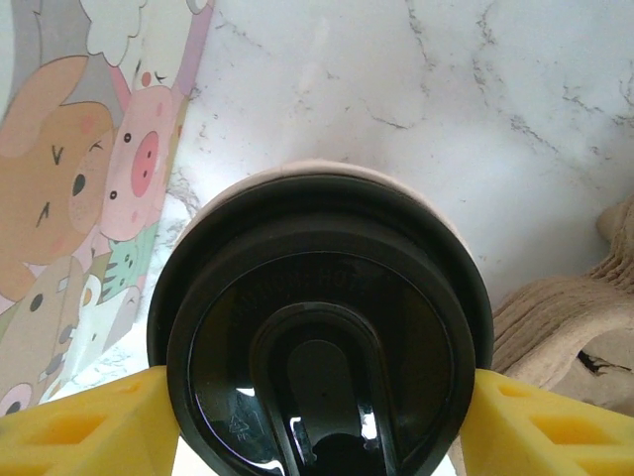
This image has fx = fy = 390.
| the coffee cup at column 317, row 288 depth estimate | 8.2cm |
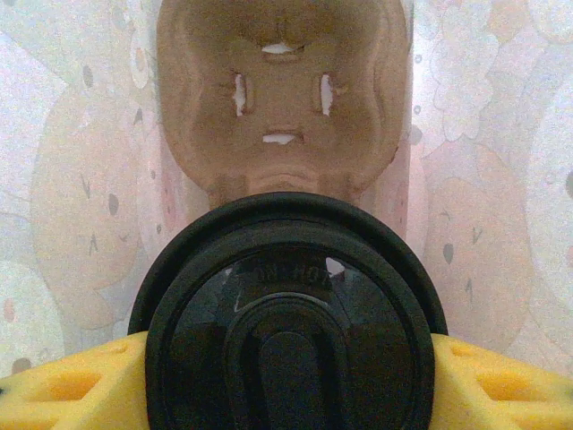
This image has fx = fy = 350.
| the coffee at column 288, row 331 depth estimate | 7.7cm |
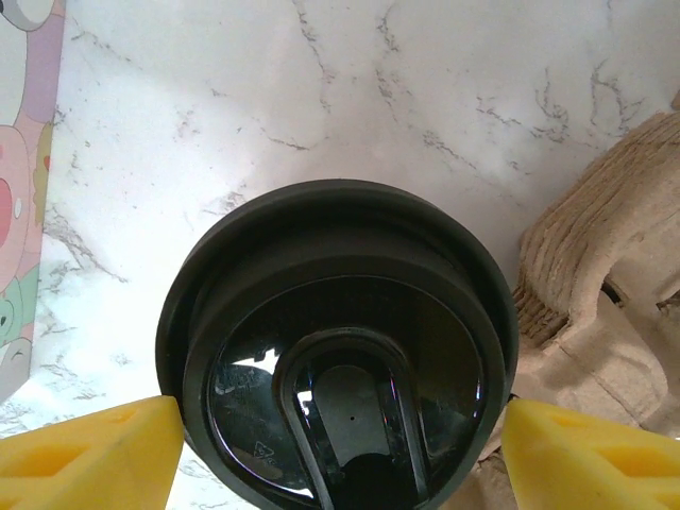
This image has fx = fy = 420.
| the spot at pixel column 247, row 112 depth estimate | 18.7cm |
